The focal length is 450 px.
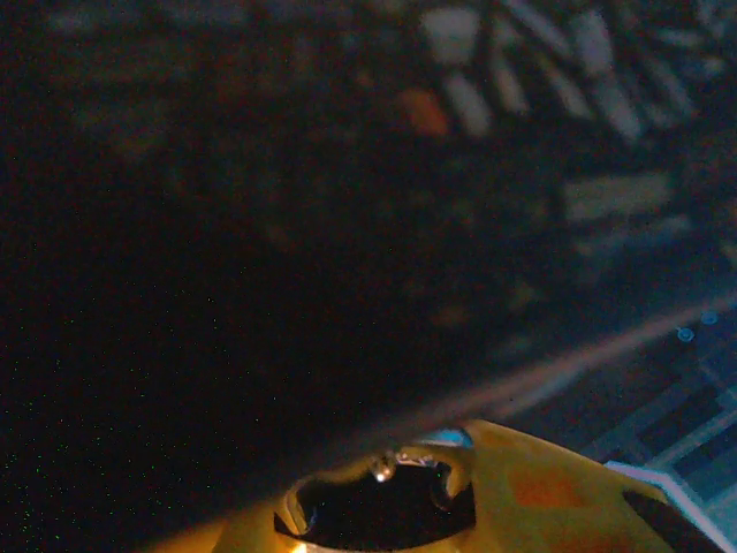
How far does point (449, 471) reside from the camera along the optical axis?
7.0 cm

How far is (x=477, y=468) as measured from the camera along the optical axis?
0.224 ft

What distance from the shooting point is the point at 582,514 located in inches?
2.23
